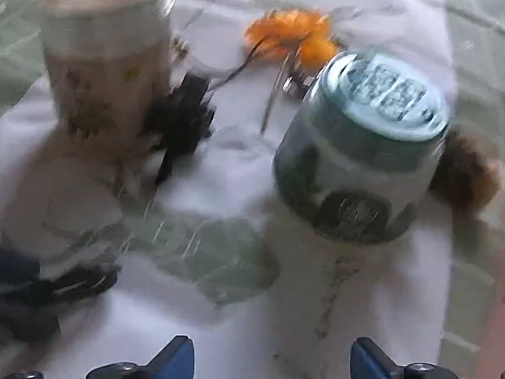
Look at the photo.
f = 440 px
<question>Which is nearer the right edge of the frame, the brown furry keychain or the green-lidded jar? Return JSON.</question>
<answer>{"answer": "the brown furry keychain"}</answer>
<question>To close the gap between the green-lidded jar and the brown furry keychain by moving only the brown furry keychain, which way should the arm slide it in the image, left or right? Return JSON.</question>
<answer>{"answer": "left"}</answer>
